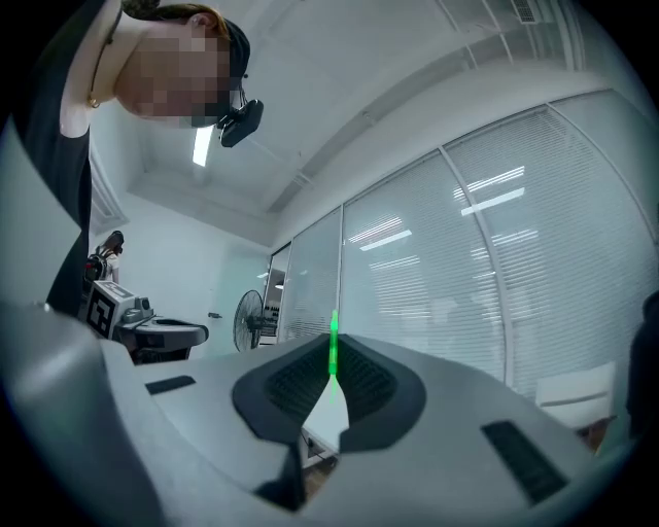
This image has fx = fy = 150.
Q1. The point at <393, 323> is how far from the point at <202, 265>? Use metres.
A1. 2.862

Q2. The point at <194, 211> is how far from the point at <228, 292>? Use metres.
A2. 1.645

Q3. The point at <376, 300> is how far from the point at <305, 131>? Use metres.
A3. 2.333

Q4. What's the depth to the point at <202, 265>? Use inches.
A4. 85.4

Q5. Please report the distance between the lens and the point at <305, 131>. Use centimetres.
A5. 179.6

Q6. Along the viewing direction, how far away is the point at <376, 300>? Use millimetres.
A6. 1063

